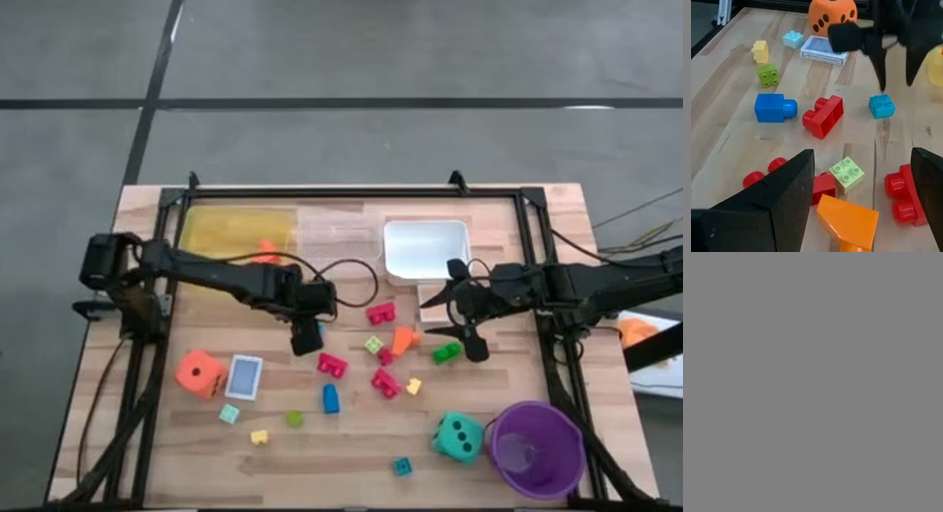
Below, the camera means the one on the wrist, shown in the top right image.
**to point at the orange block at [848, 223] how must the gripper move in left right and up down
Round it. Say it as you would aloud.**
One centimetre left, then twelve centimetres down.

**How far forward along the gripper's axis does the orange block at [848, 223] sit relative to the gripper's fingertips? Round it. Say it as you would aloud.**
Eight centimetres.

